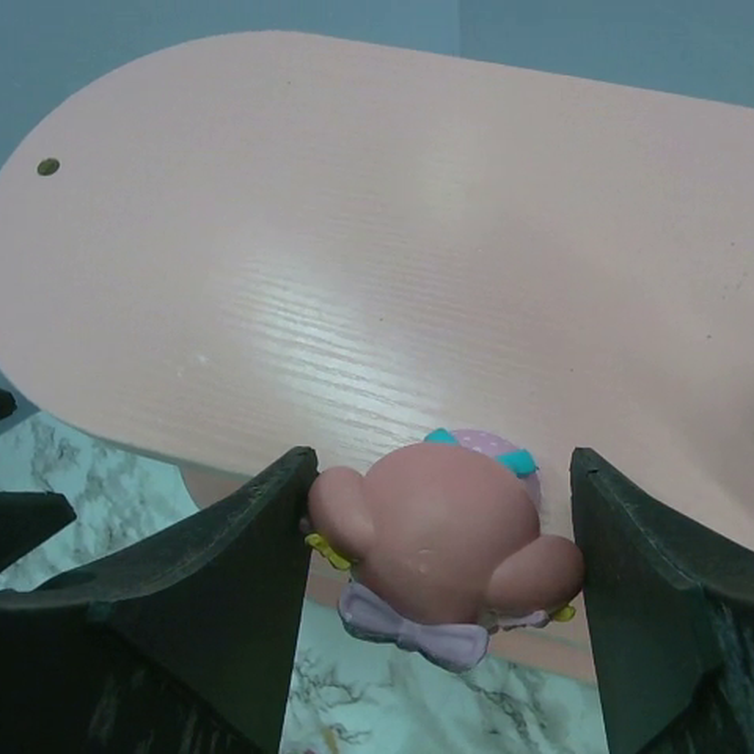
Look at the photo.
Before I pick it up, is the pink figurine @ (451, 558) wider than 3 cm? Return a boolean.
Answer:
True
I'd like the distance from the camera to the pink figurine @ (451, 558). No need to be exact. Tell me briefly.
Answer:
12 cm, roughly.
